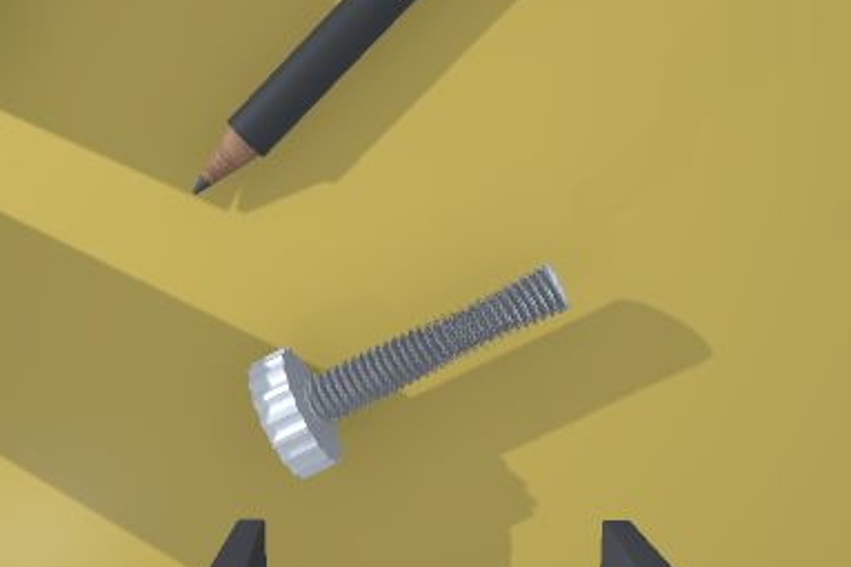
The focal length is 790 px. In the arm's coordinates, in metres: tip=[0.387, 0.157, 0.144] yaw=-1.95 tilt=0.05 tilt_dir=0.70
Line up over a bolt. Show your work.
Bolt: pixel (374, 374)
Spot straight below the gripper: (427, 412)
Gap right in the picture ≈ -0.016 m
Gap up in the picture ≈ 0.017 m
Picture right, in the arm's axes = (cos(yaw), sin(yaw)) = (cos(-1.95), sin(-1.95)) = (-0.370, -0.929)
Picture up, in the arm's axes = (-sin(yaw), cos(yaw)) = (0.929, -0.370)
Move = gap right × picture right + gap up × picture up = -0.016 × (-0.370, -0.929) + 0.017 × (0.929, -0.370) = (0.022, 0.009) m
Target = tip + move = (0.387, 0.157) + (0.022, 0.009) = (0.409, 0.166) m
Length of the move = √(0.022² + 0.009²) = 0.024 m
Lined up to begin with (within 0.02 m)? 0.024 ≥ 0.02, so no
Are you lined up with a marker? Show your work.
Marker: pixel (376, 1)
Spot straight below the gripper: (427, 412)
Gap right in the picture ≈ -0.016 m
Gap up in the picture ≈ 0.125 m
Picture right, in the arm's axes = (cos(yaw), sin(yaw)) = (cos(-1.95), sin(-1.95)) = (-0.370, -0.929)
Picture up, in the arm's axes = (-sin(yaw), cos(yaw)) = (0.929, -0.370)
Move = gap right × picture right + gap up × picture up = -0.016 × (-0.370, -0.929) + 0.125 × (0.929, -0.370) = (0.122, -0.031) m
Target = tip + move = (0.387, 0.157) + (0.122, -0.031) = (0.509, 0.126) m
Length of the move = √(0.122² + (-0.031)²) = 0.126 m
Lined up (within 0.02 m)? 0.126 ≥ 0.02, so no
